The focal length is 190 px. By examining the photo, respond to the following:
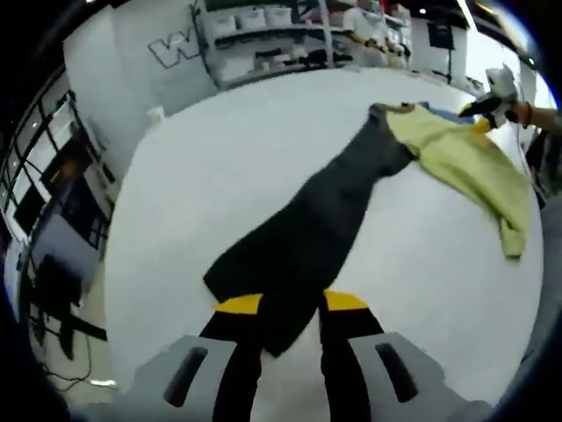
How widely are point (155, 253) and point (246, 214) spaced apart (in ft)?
0.382

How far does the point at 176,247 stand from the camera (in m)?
0.172

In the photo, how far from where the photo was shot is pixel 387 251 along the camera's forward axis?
13.9 cm

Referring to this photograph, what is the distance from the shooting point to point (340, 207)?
17.2cm

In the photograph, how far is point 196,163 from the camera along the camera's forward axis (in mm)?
279

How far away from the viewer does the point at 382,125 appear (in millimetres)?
275

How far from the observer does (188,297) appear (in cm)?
13.5

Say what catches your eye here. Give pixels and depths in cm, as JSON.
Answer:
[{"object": "dark grey sleeve", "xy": [303, 238], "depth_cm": 15.3}]

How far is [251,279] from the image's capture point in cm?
13.5

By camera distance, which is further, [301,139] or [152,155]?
[152,155]

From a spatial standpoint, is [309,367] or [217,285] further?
[217,285]

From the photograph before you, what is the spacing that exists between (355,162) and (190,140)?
1.146 feet

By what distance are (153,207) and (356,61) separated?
1590mm

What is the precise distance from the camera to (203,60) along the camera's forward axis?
1.606 meters

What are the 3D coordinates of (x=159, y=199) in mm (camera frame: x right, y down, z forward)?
(-189, -17, 234)

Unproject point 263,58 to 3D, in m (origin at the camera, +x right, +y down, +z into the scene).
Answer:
(-0.303, -2.164, 1.989)

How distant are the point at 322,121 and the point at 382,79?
711mm

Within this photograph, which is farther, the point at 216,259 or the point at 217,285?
the point at 216,259
